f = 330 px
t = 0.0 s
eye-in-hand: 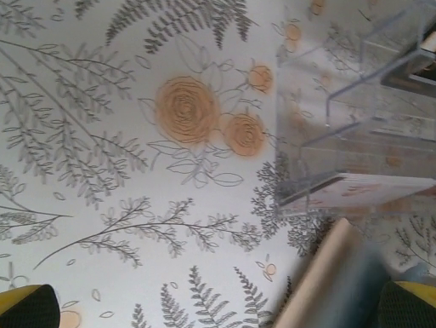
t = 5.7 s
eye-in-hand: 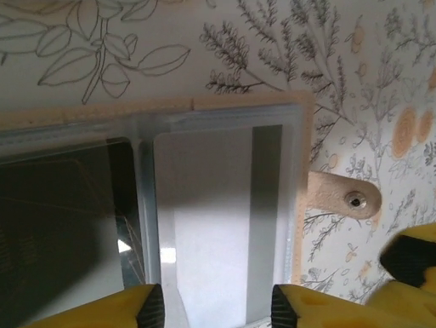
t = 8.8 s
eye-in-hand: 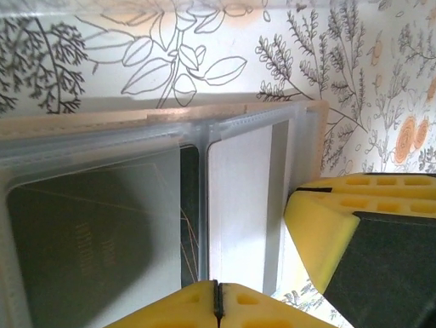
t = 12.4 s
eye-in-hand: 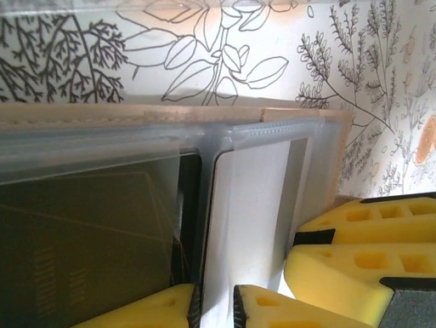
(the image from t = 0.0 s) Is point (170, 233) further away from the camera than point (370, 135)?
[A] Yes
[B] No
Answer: B
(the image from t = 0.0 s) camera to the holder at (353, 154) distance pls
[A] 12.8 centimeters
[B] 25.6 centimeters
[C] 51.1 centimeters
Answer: B
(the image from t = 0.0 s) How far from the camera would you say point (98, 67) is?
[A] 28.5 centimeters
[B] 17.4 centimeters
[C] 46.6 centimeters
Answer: B
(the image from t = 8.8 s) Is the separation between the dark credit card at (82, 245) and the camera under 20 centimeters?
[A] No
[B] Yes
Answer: B
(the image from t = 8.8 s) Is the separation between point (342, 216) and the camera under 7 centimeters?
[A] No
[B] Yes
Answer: A
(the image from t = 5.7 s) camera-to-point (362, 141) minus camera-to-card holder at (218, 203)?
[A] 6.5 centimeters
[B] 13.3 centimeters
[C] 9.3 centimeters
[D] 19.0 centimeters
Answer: C
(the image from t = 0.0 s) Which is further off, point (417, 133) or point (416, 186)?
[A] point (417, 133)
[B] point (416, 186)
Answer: A
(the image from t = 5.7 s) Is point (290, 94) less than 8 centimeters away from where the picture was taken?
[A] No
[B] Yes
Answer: A
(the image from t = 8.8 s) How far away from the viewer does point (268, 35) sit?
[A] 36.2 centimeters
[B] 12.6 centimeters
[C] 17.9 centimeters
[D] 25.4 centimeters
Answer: B
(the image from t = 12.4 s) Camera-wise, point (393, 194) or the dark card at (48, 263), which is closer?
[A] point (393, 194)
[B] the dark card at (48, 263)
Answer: B
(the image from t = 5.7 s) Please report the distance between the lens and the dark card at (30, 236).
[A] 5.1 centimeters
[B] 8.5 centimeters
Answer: B
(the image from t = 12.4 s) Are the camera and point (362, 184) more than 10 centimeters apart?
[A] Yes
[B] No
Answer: A
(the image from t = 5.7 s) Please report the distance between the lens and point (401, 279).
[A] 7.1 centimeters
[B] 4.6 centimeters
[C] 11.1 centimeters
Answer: C
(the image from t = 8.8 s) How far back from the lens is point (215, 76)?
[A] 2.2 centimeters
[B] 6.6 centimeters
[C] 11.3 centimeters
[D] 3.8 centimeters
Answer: C
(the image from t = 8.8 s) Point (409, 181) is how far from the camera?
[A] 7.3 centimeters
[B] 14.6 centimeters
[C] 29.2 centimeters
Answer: B
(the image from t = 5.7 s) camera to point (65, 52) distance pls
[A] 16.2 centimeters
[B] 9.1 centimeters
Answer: B
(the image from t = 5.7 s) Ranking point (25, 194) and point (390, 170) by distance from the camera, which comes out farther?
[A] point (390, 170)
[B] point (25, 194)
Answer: A
